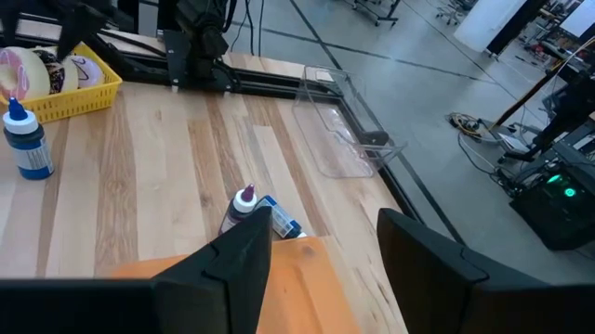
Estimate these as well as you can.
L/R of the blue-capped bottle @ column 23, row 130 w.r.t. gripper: left
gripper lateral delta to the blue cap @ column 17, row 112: 322 mm left
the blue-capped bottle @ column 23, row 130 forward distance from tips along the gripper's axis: 234 mm
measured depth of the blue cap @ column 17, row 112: 331 mm
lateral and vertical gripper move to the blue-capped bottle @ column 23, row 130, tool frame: 321 mm left, 22 mm down
